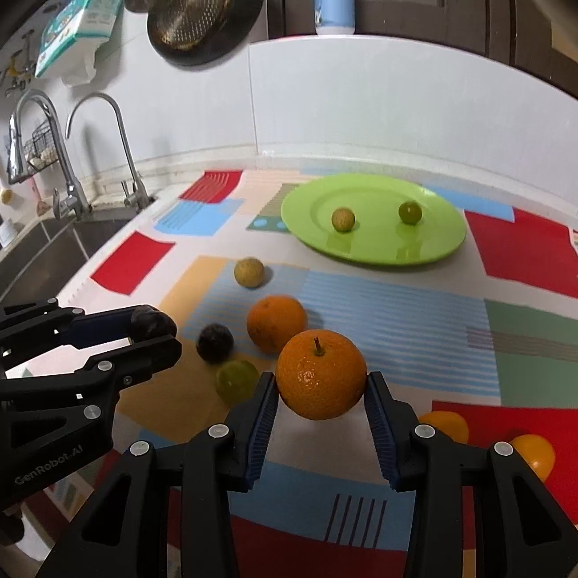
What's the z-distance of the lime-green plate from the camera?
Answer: It's 280 millimetres away.
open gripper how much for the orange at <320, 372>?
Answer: Maybe 38 millimetres.
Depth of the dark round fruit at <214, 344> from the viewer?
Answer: The camera is 174 millimetres from the dark round fruit at <214, 344>.
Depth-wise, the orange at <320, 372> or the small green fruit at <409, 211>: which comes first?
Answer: The orange is closest.
